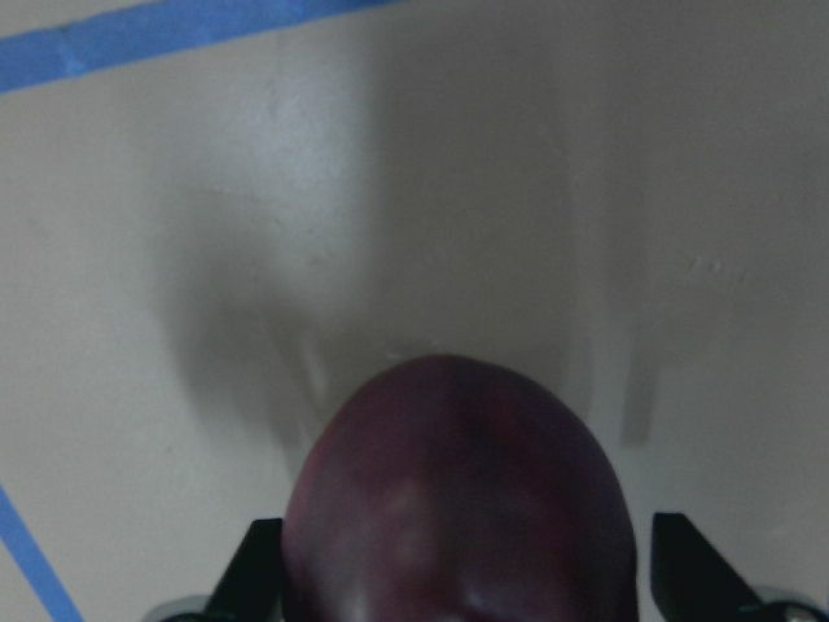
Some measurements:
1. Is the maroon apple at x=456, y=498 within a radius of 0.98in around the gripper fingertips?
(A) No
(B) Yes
(A)
